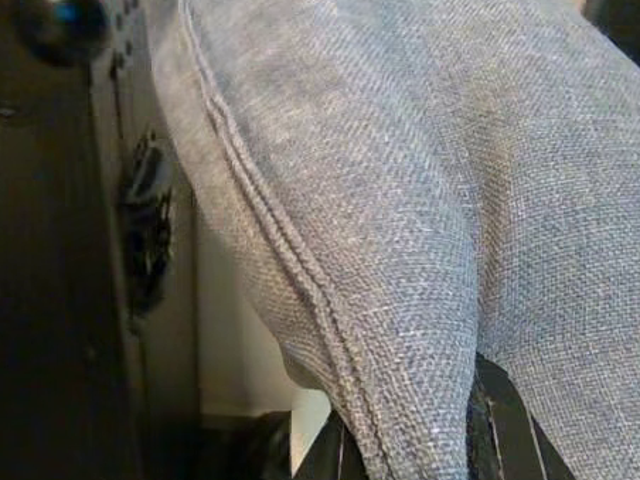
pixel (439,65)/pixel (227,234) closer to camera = pixel (227,234)
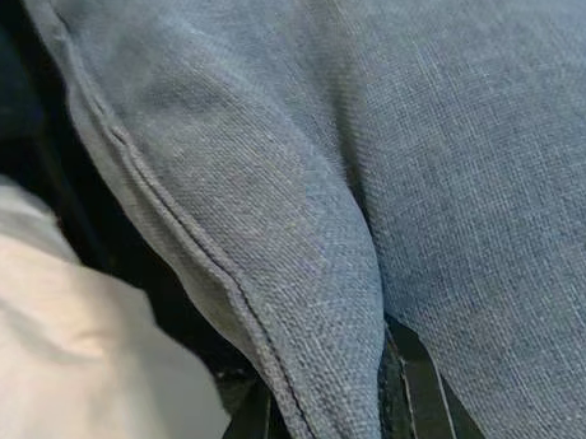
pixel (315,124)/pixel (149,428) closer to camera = pixel (315,124)
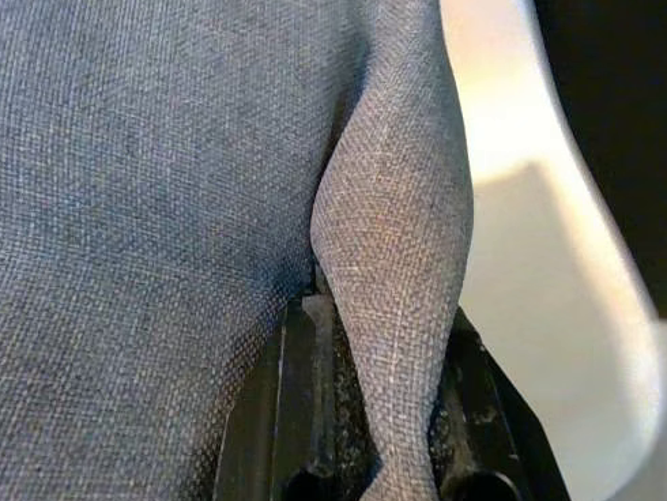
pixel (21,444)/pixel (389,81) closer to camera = pixel (21,444)
